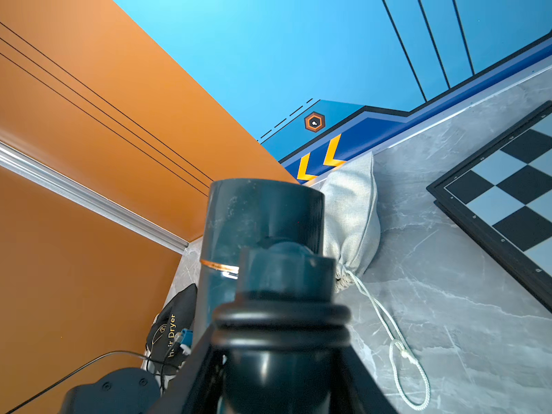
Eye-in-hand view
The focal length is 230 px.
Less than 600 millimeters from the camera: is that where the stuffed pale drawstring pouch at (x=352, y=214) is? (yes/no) Yes
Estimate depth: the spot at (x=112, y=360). Approx. 71.8 centimeters
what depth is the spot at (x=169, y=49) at Approx. 42.1 centimeters
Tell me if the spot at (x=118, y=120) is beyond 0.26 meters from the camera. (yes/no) Yes
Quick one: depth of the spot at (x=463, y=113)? Approx. 38.9 centimeters
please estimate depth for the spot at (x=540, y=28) Approx. 34.0 centimeters
